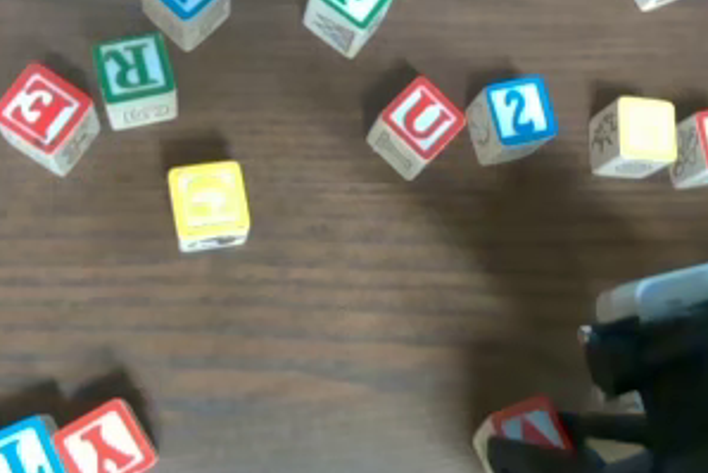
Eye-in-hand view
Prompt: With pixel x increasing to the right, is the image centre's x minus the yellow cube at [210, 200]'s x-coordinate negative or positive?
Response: positive

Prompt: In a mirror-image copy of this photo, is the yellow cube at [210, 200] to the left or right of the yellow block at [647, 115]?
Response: right

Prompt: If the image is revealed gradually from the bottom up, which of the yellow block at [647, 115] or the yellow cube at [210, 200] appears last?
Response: the yellow block

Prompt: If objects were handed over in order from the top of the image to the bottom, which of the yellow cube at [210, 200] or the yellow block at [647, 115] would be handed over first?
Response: the yellow block

